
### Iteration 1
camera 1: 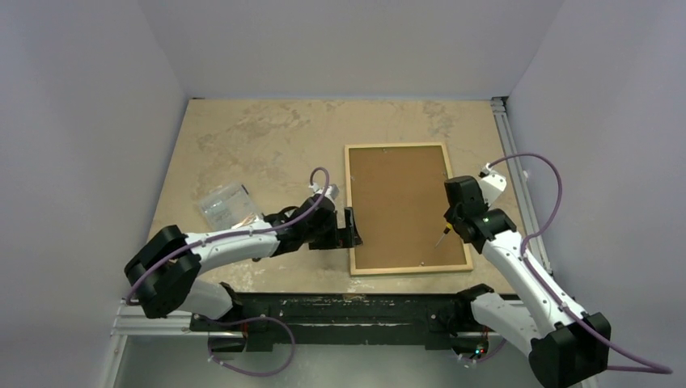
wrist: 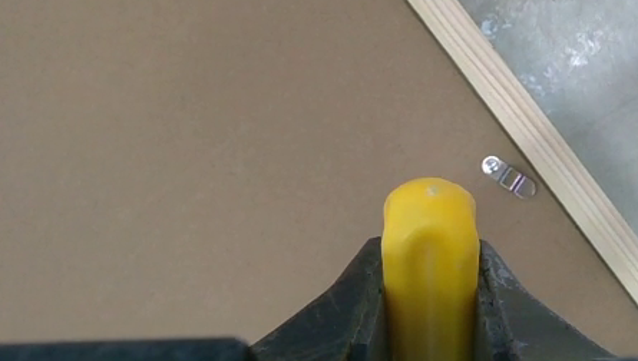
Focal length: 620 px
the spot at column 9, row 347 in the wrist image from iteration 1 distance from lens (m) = 0.04

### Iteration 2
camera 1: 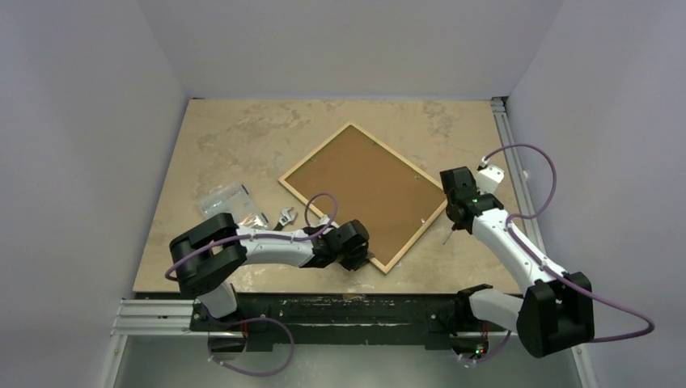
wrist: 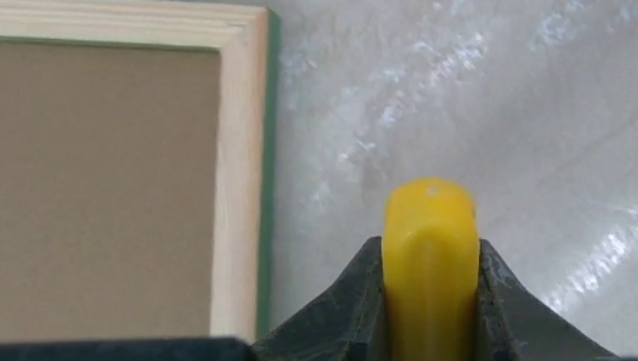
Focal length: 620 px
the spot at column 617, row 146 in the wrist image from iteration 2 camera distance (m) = 0.22
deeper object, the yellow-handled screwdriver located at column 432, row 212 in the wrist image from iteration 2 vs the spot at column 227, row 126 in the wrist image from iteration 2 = spot at column 227, row 126 in the wrist image from iteration 2
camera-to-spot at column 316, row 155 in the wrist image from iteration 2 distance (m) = 0.23
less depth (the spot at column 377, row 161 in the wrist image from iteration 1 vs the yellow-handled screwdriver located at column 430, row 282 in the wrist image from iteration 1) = yellow-handled screwdriver located at column 430, row 282 in the wrist image from iteration 1
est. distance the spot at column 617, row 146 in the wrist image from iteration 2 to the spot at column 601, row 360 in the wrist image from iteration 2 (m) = 0.17
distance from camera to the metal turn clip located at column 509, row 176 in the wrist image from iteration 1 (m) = 0.24
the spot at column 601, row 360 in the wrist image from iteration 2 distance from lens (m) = 0.07
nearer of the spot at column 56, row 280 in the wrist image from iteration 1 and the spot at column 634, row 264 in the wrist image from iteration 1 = spot at column 634, row 264 in the wrist image from iteration 1
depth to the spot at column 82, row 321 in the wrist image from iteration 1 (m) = 0.30
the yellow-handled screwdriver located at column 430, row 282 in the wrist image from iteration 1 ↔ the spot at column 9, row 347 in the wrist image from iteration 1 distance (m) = 0.07
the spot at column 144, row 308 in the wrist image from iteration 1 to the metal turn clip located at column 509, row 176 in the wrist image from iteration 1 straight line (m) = 0.17
